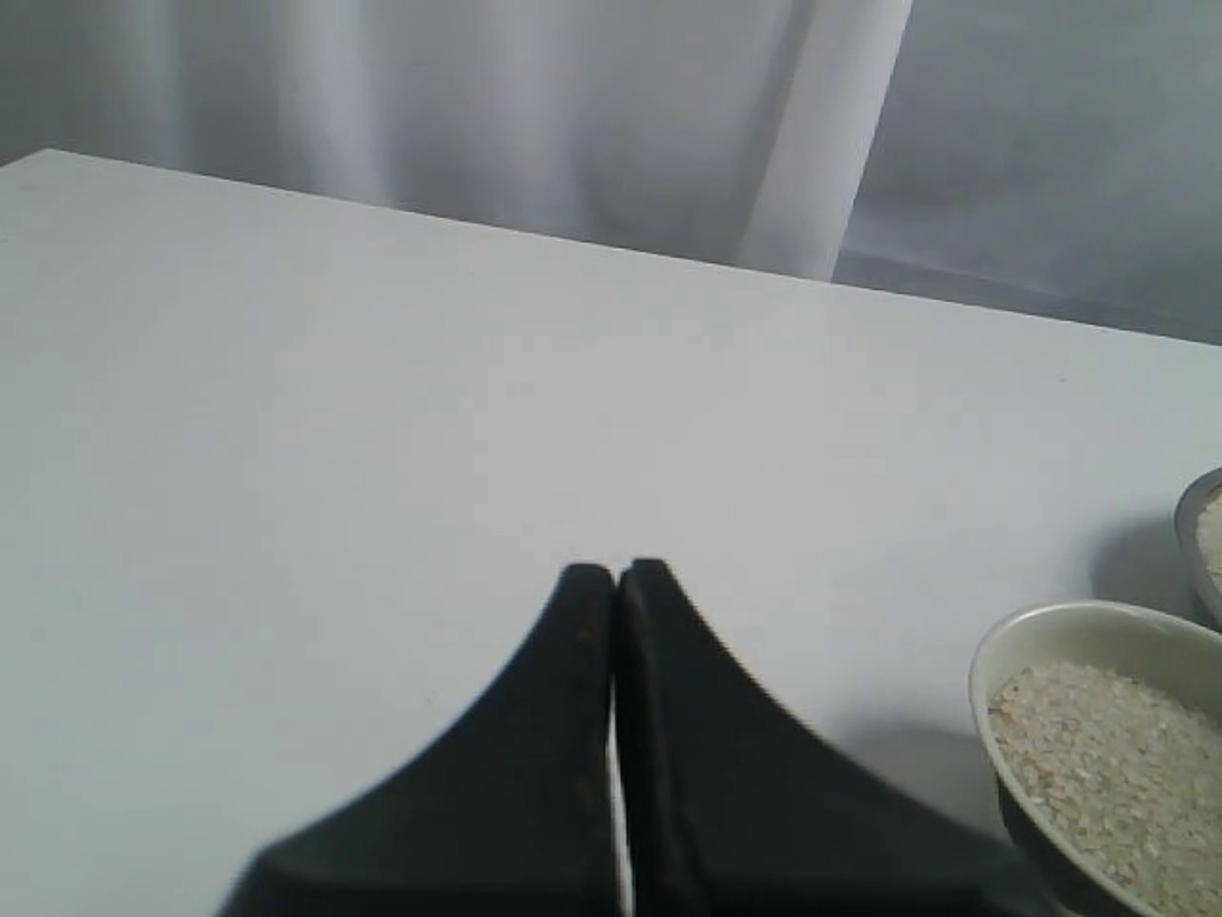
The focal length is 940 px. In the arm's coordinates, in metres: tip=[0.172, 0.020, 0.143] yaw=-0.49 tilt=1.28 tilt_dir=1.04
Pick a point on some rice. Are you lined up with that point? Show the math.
Rice: at (1114, 759)
Going straight down, the gripper lands: below the picture
Gap right in the picture ≈ 0.177 m
Gap up in the picture ≈ 0.095 m
Picture right, in the arm's axes = (cos(yaw), sin(yaw)) = (cos(-0.49), sin(-0.49)) = (0.882, -0.471)
Picture up, in the arm's axes = (-sin(yaw), cos(yaw)) = (0.471, 0.882)
Move = gap right × picture right + gap up × picture up = 0.177 × (0.882, -0.471) + 0.095 × (0.471, 0.882) = (0.201, 0.000) m
New position = tip + move = (0.172, 0.020) + (0.201, 0.000) = (0.373, 0.020) m
Distance to move = √(0.201² + 0.000²) = 0.201 m
Lined up (within 0.02 m)? 0.201 ≥ 0.02, so no
